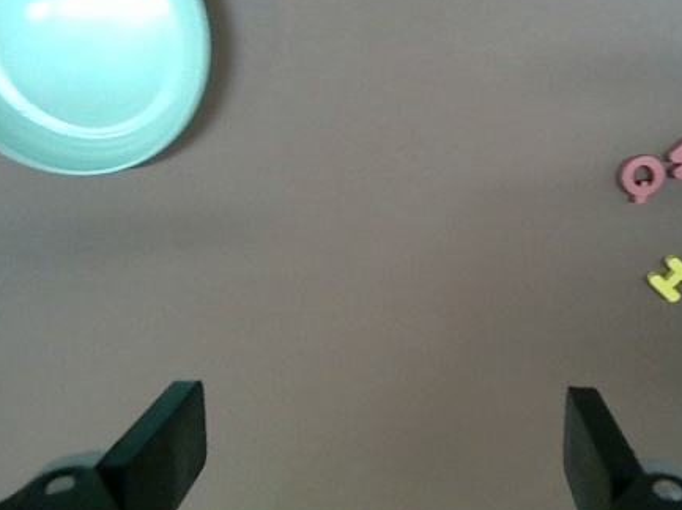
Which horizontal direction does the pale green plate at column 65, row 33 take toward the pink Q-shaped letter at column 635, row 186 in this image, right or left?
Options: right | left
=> right
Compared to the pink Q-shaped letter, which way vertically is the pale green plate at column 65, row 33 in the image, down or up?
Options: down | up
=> up
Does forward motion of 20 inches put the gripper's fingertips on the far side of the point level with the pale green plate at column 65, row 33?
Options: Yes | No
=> Yes
